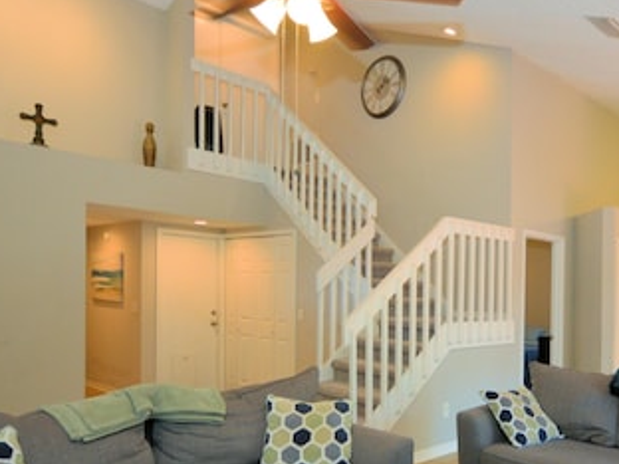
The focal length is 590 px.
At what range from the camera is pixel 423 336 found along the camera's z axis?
4.67 metres

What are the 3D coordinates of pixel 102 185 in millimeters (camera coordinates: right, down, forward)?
(-1714, -370, 5569)

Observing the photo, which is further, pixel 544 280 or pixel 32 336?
pixel 544 280

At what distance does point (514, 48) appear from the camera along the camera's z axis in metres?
5.58

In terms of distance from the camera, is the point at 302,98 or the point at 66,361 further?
the point at 302,98

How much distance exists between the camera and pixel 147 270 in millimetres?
6986

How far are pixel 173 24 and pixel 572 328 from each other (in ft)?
17.4

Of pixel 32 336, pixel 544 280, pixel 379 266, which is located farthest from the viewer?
pixel 544 280

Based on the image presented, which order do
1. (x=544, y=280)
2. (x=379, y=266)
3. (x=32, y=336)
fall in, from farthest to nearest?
(x=544, y=280), (x=379, y=266), (x=32, y=336)

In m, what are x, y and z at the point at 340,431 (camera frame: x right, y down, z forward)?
(0.16, 1.03, 2.99)

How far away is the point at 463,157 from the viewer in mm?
5935

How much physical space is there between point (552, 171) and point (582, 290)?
4.49 ft

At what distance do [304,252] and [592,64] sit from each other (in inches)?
129

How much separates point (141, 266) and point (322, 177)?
233cm

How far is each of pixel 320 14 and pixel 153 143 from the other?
11.7 ft

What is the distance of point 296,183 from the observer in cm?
647

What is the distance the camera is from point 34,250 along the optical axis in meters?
5.21

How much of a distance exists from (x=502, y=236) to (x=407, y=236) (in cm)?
131

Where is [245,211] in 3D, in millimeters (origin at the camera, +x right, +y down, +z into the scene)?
(-609, -191, 6339)

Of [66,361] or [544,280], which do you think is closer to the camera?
[66,361]

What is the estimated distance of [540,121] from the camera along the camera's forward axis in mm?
5974

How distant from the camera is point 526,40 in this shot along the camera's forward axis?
5.19 meters

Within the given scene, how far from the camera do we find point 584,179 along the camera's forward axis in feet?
21.6
